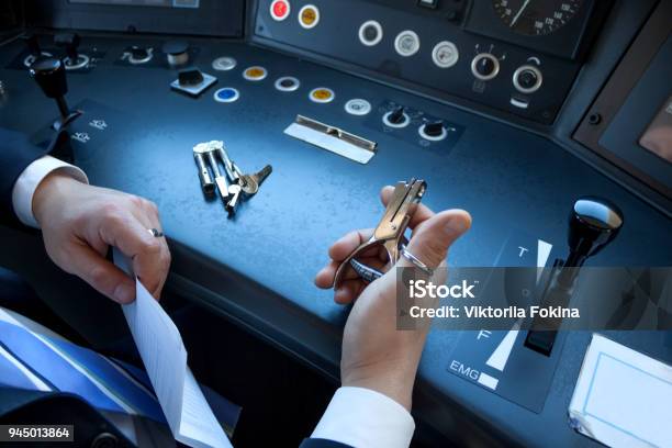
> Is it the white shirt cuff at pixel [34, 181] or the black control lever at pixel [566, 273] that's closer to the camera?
The black control lever
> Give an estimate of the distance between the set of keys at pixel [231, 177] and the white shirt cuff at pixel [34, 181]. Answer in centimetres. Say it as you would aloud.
Twenty centimetres
